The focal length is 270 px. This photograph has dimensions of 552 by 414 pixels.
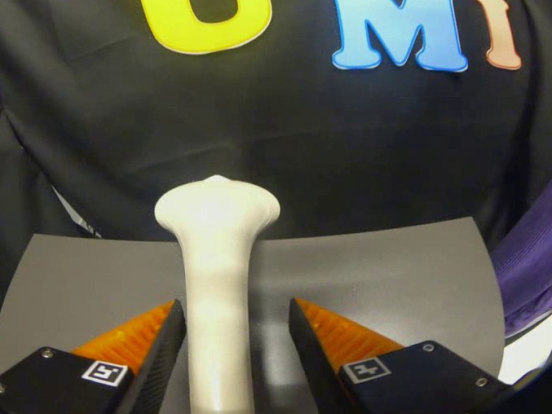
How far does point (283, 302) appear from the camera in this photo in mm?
188

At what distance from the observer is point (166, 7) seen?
395 millimetres

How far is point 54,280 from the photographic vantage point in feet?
0.688

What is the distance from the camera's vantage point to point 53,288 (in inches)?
8.00

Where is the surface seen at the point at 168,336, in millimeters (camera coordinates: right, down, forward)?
(-46, 69, 102)

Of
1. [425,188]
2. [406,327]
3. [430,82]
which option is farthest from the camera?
[425,188]

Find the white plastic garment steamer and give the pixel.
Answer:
(217, 279)

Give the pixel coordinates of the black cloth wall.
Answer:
(194, 116)

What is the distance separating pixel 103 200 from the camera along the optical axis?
26.04 inches

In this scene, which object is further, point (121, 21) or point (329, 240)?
point (121, 21)

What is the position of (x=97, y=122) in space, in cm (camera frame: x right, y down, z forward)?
(-43.4, -23.8, 52.1)

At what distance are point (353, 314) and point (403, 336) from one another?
1.79 inches

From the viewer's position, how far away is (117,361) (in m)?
0.071

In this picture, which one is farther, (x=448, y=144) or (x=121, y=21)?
(x=448, y=144)

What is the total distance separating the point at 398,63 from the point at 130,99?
666 millimetres

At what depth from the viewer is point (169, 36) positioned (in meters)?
0.450

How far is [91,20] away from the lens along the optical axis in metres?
0.342

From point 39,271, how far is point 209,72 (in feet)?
1.876

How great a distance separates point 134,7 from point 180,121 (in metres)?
0.359
